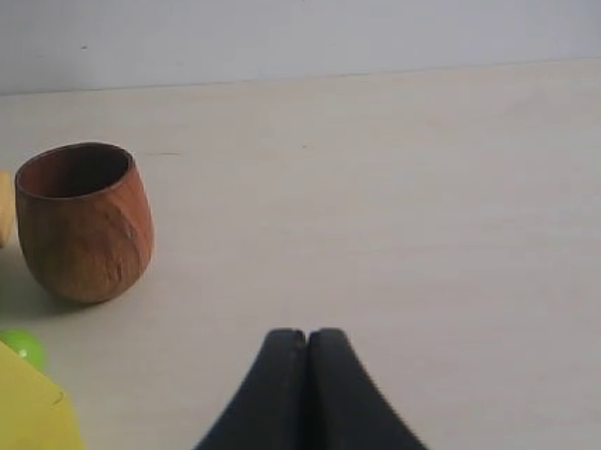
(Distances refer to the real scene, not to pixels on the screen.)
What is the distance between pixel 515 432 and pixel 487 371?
0.04 m

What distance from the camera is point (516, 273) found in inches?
16.79

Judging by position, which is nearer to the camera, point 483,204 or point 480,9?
point 483,204

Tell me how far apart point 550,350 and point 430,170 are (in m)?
0.20

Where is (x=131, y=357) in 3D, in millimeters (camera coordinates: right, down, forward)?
(-91, 71, 375)

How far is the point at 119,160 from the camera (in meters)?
0.41

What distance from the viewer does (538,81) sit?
674 mm

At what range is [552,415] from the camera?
338 mm

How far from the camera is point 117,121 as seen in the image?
61.5 cm

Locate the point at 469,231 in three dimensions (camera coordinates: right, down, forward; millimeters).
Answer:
(114, 5, 465)

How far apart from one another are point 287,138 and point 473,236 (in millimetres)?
194

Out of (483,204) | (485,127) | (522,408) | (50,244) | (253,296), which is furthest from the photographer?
(485,127)

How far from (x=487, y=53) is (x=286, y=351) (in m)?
0.65

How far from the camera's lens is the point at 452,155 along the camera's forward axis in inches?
21.74

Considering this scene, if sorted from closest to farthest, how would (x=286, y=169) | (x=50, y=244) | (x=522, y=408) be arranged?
(x=522, y=408) < (x=50, y=244) < (x=286, y=169)

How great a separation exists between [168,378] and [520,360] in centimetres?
18.5

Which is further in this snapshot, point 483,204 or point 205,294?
point 483,204

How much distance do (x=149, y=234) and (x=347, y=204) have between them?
15.1cm

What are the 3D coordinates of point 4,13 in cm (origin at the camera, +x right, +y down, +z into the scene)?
(-27.1, -19.5, 62.6)

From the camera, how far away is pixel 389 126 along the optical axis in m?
0.60

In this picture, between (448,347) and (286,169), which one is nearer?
(448,347)

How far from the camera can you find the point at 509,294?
0.41 meters

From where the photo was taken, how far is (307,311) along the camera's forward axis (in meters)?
0.40
